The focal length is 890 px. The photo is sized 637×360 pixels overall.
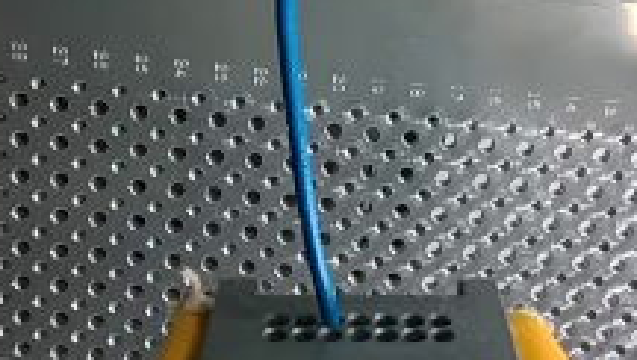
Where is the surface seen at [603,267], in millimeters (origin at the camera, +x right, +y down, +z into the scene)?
(154, 47, 475)

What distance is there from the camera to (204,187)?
468 mm

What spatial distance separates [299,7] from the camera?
439 mm

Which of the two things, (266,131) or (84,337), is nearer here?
(266,131)

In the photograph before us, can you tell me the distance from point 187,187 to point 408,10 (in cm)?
14.6

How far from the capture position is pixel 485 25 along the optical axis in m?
0.44

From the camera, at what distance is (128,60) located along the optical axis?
0.45 metres

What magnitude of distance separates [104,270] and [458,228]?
192mm

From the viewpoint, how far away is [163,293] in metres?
0.49

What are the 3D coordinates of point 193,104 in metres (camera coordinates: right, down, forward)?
(-0.064, -0.038, 0.455)

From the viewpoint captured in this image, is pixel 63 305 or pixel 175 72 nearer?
pixel 175 72

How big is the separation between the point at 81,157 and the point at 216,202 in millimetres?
73

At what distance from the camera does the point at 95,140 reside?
464mm

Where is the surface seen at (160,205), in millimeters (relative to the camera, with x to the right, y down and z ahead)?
(-84, 13, 475)

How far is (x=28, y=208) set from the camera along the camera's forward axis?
474 millimetres

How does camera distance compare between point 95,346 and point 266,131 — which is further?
point 95,346

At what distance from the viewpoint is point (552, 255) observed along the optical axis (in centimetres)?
47.4

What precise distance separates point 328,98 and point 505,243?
0.12m

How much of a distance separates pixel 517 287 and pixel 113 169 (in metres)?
0.23

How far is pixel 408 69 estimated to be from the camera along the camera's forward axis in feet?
1.47

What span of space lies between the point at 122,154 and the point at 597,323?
0.27 m
